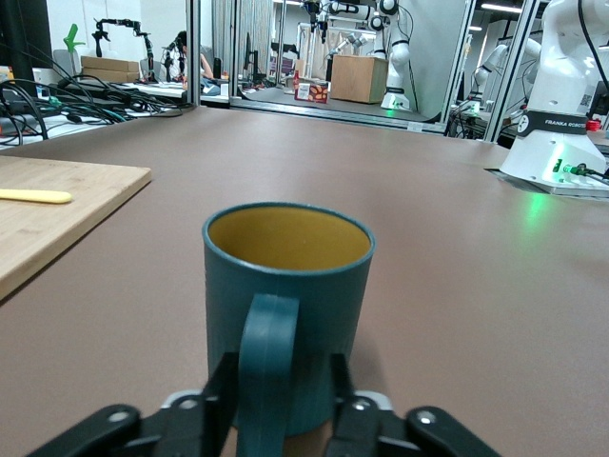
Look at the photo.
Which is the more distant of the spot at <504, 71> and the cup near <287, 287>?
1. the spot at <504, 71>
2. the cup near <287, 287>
1.
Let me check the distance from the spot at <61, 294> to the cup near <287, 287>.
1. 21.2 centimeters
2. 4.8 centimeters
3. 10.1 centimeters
1.
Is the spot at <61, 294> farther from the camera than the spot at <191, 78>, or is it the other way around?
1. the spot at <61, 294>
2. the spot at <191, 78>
2.
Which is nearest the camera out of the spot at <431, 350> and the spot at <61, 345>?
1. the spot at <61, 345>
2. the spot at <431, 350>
1.
